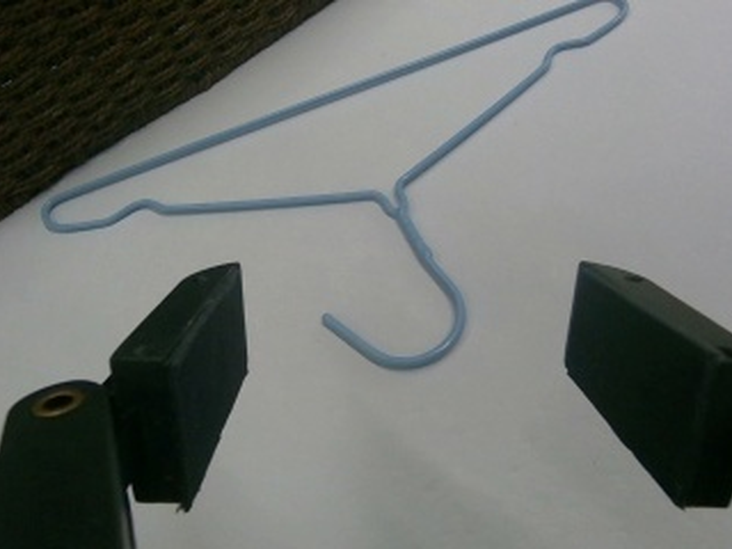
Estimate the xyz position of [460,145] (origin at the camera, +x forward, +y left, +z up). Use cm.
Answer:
(27.4, -5.2, 7.1)

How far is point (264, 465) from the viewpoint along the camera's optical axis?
0.191 metres

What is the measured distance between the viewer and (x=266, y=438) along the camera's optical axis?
0.197 metres

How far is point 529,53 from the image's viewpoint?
0.313m

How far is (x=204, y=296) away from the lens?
0.085m

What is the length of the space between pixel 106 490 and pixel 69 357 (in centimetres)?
22.2

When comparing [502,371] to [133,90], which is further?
[133,90]

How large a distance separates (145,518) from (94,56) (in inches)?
10.59

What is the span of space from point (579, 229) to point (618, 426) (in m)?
0.158

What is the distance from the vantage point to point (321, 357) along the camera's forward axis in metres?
0.214

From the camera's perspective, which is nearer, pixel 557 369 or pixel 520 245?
pixel 557 369

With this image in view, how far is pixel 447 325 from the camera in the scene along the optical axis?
0.211 meters

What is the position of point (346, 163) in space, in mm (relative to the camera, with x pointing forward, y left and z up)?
(284, 11, 63)

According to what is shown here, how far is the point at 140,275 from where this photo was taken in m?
0.263

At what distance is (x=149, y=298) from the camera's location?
0.827 feet

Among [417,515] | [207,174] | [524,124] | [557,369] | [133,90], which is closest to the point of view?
[417,515]

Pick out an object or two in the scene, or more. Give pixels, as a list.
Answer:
- loose hanger [380, 200]

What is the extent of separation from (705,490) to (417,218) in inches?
7.43
